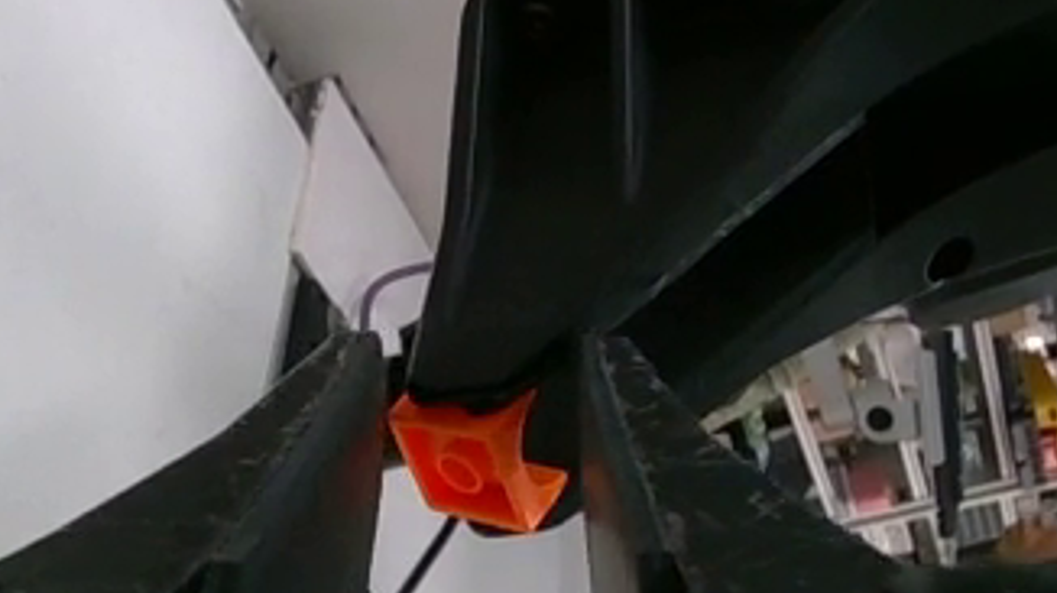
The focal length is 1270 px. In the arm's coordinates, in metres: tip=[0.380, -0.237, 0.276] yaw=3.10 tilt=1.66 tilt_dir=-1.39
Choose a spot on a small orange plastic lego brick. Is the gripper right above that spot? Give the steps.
Small orange plastic lego brick: at (471, 474)
Where the gripper would land: (471, 357)
Offset right in the picture ≈ 0.009 m
Offset up in the picture ≈ -0.010 m
Picture right, in the arm's axes = (cos(yaw), sin(yaw)) = (cos(3.10), sin(3.10)) = (-0.999, 0.042)
Picture up, in the arm's axes = (-sin(yaw), cos(yaw)) = (-0.042, -0.999)
Move = offset right × picture right + offset up × picture up = 0.009 × (-0.999, 0.042) + (-0.010) × (-0.042, -0.999) = (-0.009, 0.010) m
Target = tip + move = (0.380, -0.237) + (-0.009, 0.010) = (0.371, -0.227) m
Distance to move = √((-0.009)² + 0.010²) = 0.013 m
Lined up (within 0.02 m)? 0.013 < 0.02, so yes
